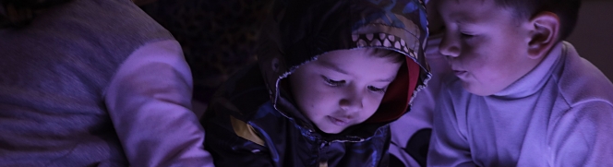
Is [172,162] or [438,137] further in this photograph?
[438,137]

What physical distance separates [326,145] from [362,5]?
262 mm

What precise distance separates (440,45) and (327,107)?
0.80 ft

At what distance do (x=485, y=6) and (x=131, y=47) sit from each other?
1.83ft

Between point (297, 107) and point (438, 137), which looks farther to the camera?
point (438, 137)

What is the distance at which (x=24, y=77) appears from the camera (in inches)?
39.2

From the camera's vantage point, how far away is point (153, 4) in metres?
1.54

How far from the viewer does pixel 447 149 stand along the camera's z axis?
1.28 metres

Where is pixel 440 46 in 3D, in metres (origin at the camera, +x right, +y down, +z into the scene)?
(0.23, -0.06, 1.16)

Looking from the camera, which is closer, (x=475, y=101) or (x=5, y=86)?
(x=5, y=86)

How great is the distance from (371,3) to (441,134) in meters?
0.40

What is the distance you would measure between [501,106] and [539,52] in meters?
0.12

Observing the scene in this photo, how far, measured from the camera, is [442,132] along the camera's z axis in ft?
4.27

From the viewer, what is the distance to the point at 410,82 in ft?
3.81

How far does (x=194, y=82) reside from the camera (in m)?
1.58

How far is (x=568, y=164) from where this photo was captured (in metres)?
1.08

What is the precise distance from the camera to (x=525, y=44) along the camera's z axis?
1.14 m

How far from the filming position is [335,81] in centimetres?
107

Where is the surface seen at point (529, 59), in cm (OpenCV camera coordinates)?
(38, -4, 115)

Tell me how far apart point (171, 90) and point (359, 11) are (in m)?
0.31

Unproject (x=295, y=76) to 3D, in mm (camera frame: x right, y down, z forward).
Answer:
(-17, -12, 1130)
